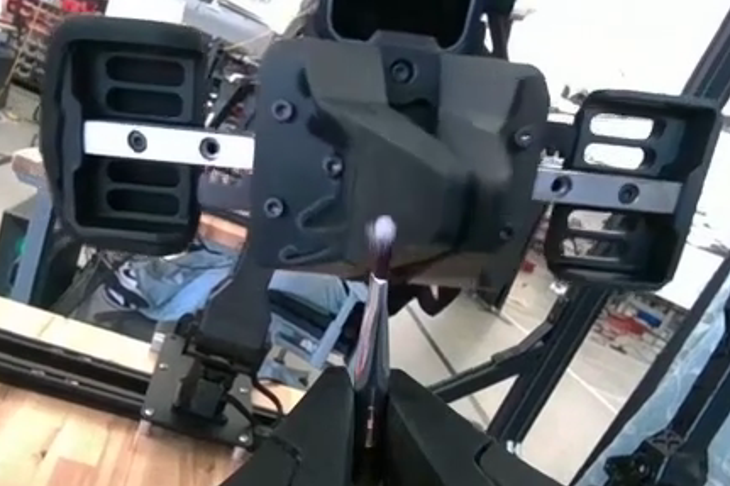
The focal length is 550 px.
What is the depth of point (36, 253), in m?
1.731
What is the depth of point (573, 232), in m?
0.175
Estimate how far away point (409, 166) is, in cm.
9.8
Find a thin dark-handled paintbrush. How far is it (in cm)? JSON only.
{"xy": [371, 347], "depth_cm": 9.7}
